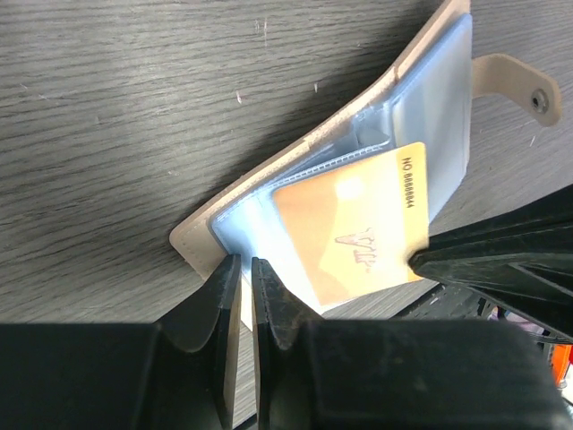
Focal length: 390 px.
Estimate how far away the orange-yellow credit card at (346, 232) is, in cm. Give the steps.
True span: about 5.4 cm
Endpoints: (295, 249), (427, 207)
Span in pixels = sqrt((427 - 295)^2 + (249 - 207)^2) = 139 px
Depth = focal length * true span / span in pixels = 390 * 5.4 / 139 = 15.2 cm
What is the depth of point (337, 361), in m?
0.033
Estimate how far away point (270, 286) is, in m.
0.108
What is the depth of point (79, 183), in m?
0.106
